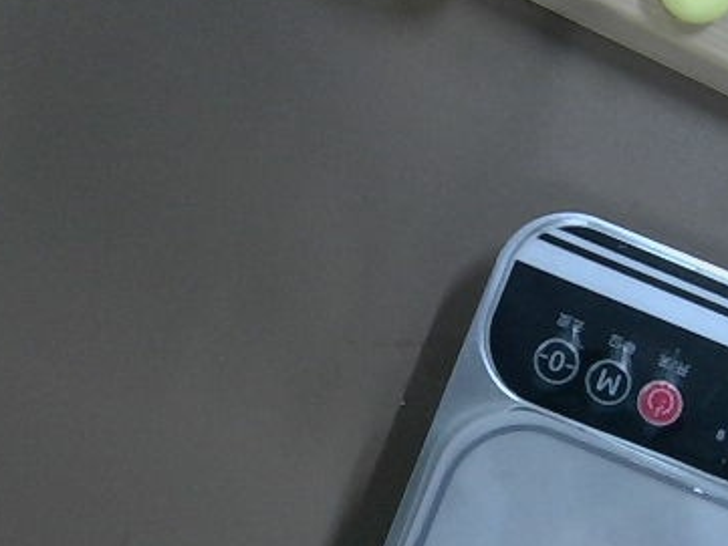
The spot at <525, 522> appears at a camera distance of 8.6 inches.
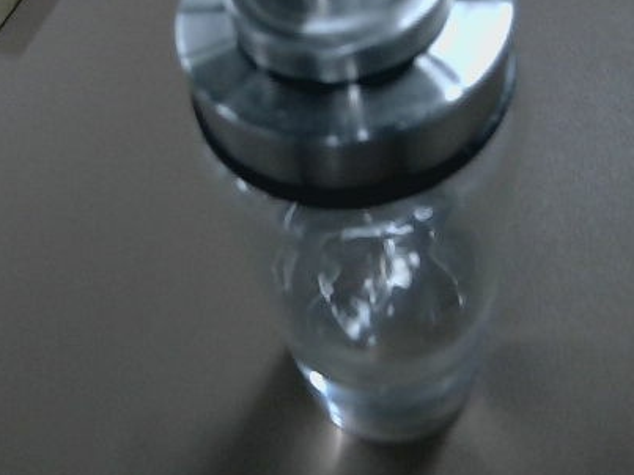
The spot at <123, 360> appears at a camera distance of 10.3 inches.
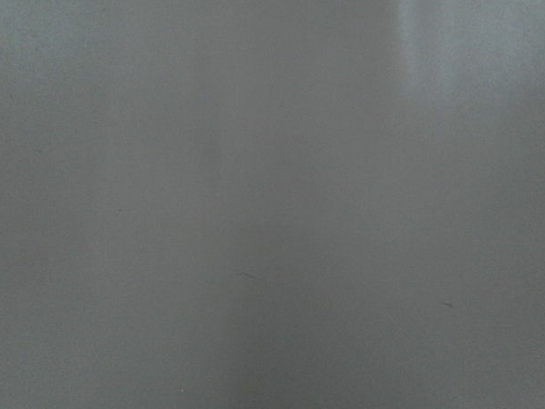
The spot at <60, 372> appears at a camera distance of 13.8 inches.
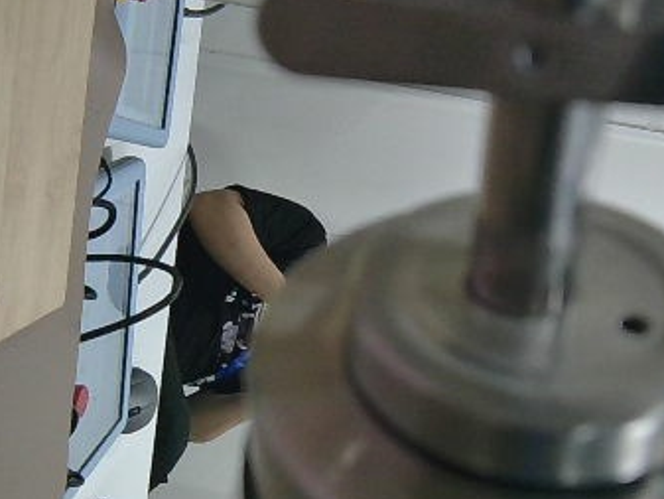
The spot at <103, 288> appears at a camera distance of 33.4 inches.
